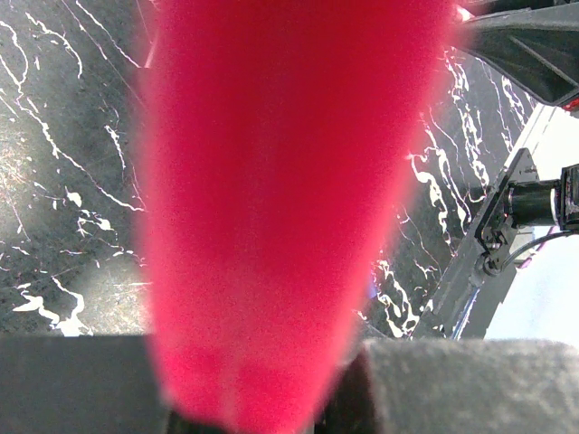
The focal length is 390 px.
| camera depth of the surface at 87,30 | 233 mm |
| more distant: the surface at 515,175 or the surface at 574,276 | the surface at 574,276 |
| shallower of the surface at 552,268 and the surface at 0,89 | the surface at 0,89 |
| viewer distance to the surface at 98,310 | 230 mm |
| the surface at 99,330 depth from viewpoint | 230 mm |
